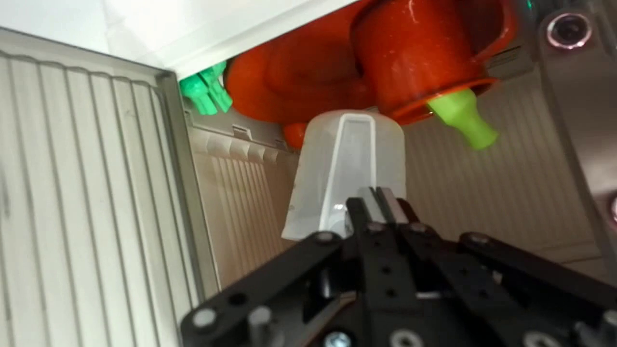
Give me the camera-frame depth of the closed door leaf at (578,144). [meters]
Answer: 0.140 m
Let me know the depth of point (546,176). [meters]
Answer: 0.438 m
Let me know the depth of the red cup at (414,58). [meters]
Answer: 0.236 m
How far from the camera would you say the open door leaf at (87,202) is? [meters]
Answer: 0.166 m
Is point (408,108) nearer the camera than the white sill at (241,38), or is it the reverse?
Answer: The white sill at (241,38)
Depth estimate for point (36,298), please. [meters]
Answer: 0.140 m
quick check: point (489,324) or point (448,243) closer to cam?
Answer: Point (489,324)
